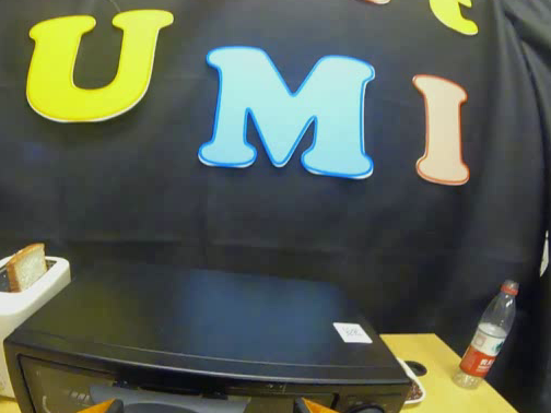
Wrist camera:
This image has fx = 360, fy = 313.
Prompt: Depth-wise, which is further back, the surface at <63, 165> or the surface at <438, 186>? Return JSON.
Response: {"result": "surface at <438, 186>"}

Prompt: Compare the surface at <447, 110> with the surface at <114, 255>: which one is closer to the camera? Return JSON.
Response: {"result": "surface at <114, 255>"}

Prompt: Calculate the distance from the surface at <320, 97> to the surface at <458, 350>. [mm] Return JSON.
Response: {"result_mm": 825}

Prompt: Estimate the camera's range to the surface at <320, 97>. [mm] Return JSON.
Response: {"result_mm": 719}

Prompt: Find the real distance, not the image one, between the surface at <447, 110> and the surface at <362, 37>. [mm] Return JSON.
Response: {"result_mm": 278}

Prompt: Check whether the distance from the camera to the surface at <362, 37> exceeds 2000 millimeters. Return JSON.
Response: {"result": false}

